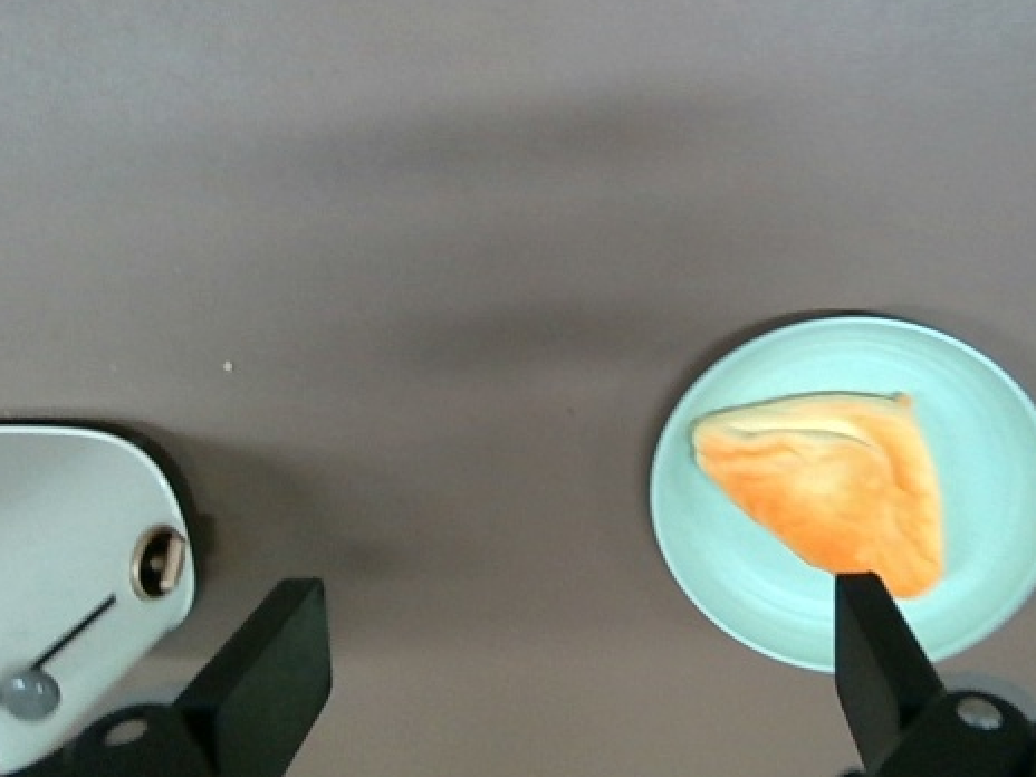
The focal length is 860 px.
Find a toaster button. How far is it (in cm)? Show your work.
Pixel: (21, 695)
Endpoints: (6, 679), (45, 718)
Apparent span = √((45 - 6)² + (718 - 679)²) = 55 px
True span ≈ 2.4 cm
Depth = focal length · true span / apparent span = 860 · 2.4 / 55 = 37.5 cm
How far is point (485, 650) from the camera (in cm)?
50.7
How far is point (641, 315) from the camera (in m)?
0.44
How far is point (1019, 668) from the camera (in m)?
0.47
